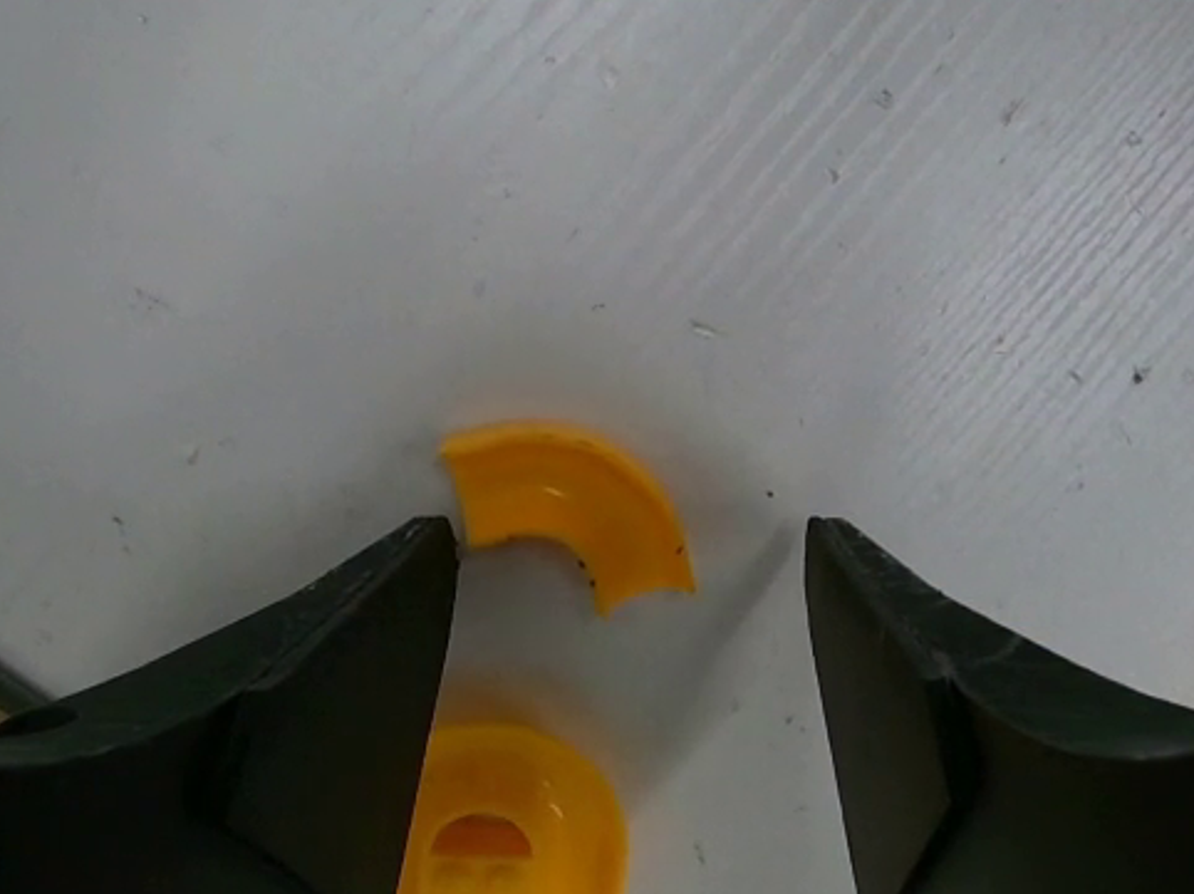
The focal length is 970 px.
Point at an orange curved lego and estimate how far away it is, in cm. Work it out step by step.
Pixel: (551, 481)
Edge pixels: (468, 539), (662, 489)
Size in pixels = √((662 - 468)² + (539 - 489)²) = 200 px
Actual size ≈ 3.0 cm
Distance from the camera = focal length · actual size / size in pixels = 970 · 3.0 / 200 = 14.6 cm
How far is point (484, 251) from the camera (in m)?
0.14
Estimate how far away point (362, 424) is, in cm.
14.6
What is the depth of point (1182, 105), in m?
0.15
